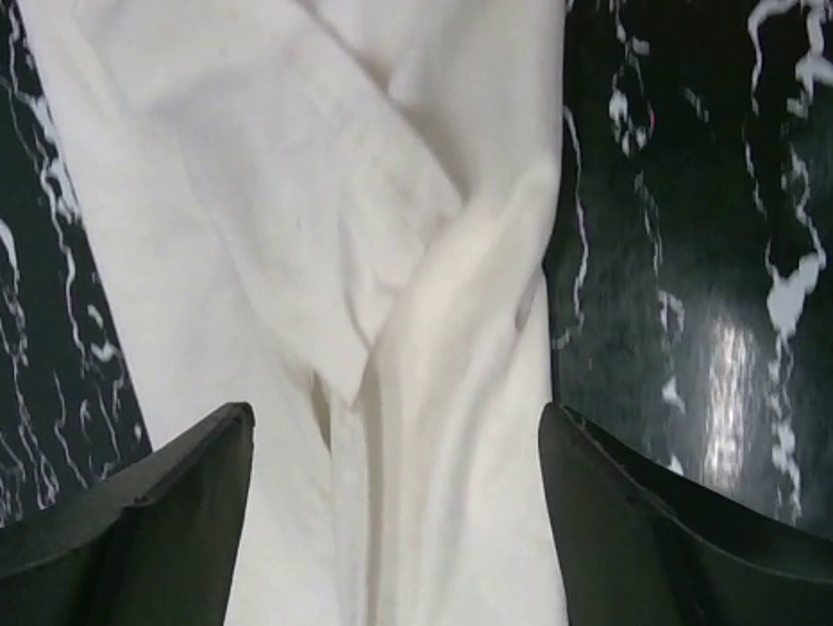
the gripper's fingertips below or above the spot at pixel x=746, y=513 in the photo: Above
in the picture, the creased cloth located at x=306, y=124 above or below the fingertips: Above
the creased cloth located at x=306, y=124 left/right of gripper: Left
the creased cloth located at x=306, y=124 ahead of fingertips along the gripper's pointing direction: 13.7 cm
